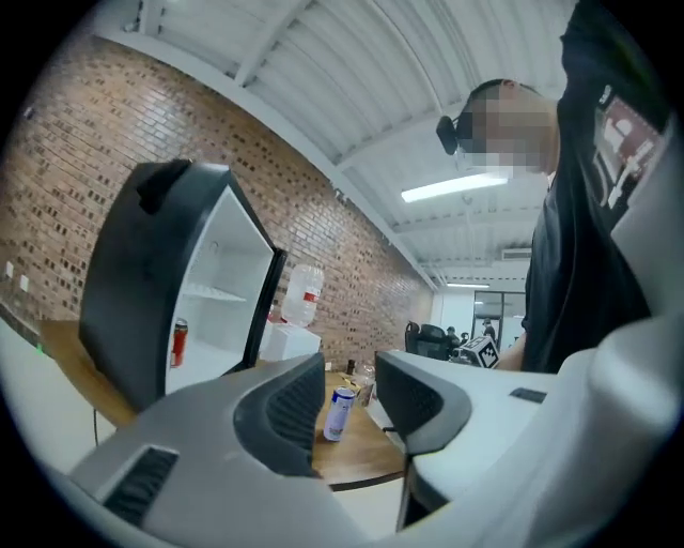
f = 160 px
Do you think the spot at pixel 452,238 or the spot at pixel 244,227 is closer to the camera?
spot at pixel 244,227
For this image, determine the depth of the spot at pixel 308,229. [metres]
1.66
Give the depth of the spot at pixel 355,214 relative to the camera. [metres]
2.23
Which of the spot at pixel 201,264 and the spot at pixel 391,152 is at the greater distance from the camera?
spot at pixel 391,152
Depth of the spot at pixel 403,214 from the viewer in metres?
2.82
